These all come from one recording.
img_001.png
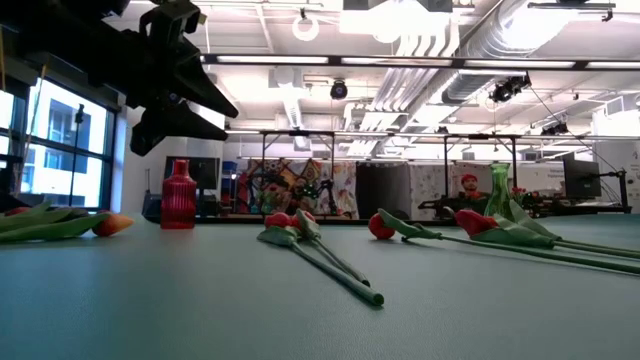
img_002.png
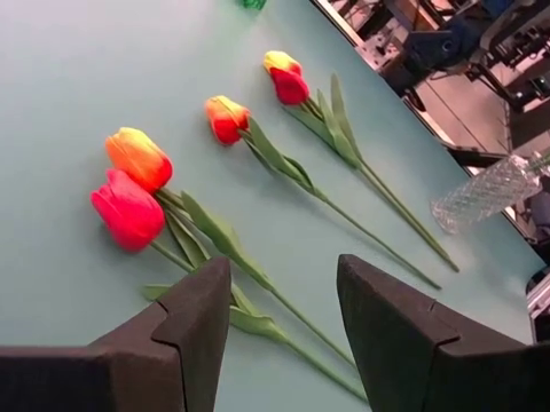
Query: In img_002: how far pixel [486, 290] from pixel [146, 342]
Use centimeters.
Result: ~52.5 cm
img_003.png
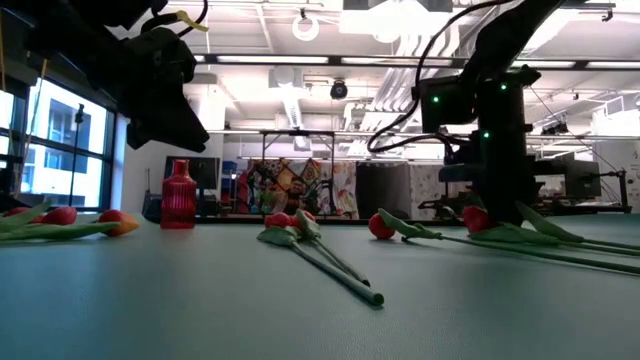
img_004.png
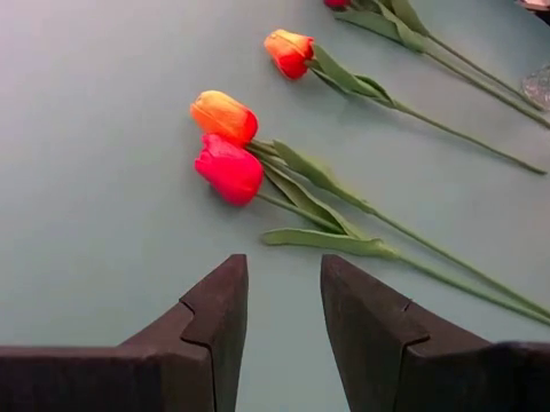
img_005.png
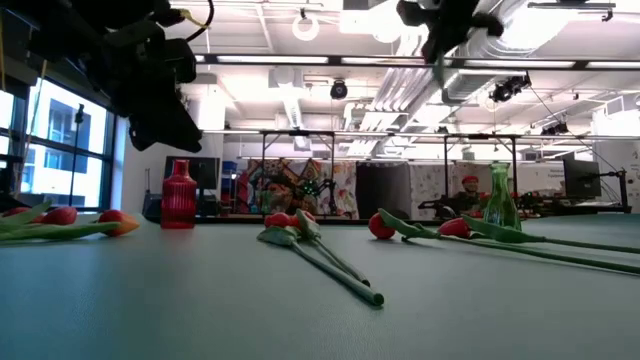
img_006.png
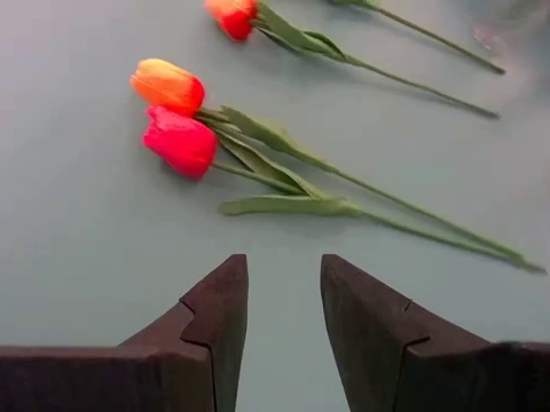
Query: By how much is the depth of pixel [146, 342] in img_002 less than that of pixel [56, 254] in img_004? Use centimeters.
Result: 13.2 cm
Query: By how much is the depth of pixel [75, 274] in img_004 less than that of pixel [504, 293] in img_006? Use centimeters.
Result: 11.0 cm
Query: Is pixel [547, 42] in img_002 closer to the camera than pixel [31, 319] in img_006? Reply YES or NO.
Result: NO
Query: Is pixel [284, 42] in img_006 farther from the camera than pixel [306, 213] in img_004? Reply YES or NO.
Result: YES
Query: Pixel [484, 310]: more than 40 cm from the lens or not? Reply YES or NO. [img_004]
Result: NO
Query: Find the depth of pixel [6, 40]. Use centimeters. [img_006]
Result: ~22.2 cm
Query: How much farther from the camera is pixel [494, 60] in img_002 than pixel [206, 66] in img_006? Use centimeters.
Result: 189.7 cm
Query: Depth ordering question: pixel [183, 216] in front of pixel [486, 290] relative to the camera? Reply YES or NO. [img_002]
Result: YES
